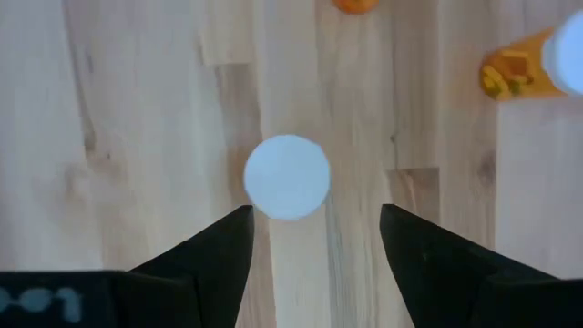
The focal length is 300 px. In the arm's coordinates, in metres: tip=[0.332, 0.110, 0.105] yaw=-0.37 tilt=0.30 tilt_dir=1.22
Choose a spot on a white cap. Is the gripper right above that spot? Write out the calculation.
White cap: at (286, 179)
Spot straight below the gripper: (314, 199)
Error right in the picture ≈ -0.014 m
Error up in the picture ≈ 0.011 m
Picture right, in the arm's axes = (cos(yaw), sin(yaw)) = (cos(-0.37), sin(-0.37)) = (0.932, -0.362)
Picture up, in the arm's axes = (-sin(yaw), cos(yaw)) = (0.362, 0.932)
Move = error right × picture right + error up × picture up = -0.014 × (0.932, -0.362) + 0.011 × (0.362, 0.932) = (-0.009, 0.015) m
New position = tip + move = (0.332, 0.110) + (-0.009, 0.015) = (0.323, 0.125) m
Distance to move = √((-0.009)² + 0.015²) = 0.017 m
Lined up (within 0.02 m)? 0.017 < 0.02, so yes
